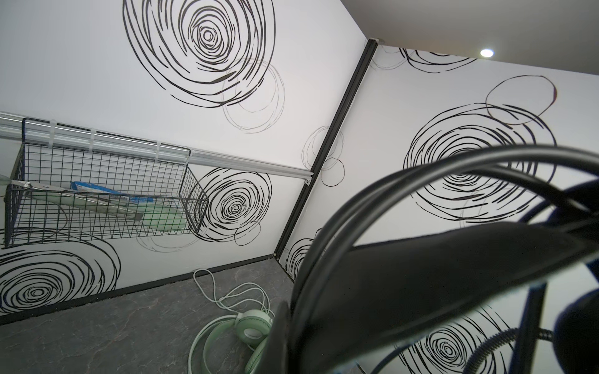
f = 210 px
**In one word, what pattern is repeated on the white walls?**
Circles

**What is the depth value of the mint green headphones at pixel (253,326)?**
~58 centimeters.

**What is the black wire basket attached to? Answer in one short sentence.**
The basket hangs from a metal rail on the wall.

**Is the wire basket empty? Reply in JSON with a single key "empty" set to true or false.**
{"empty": false}

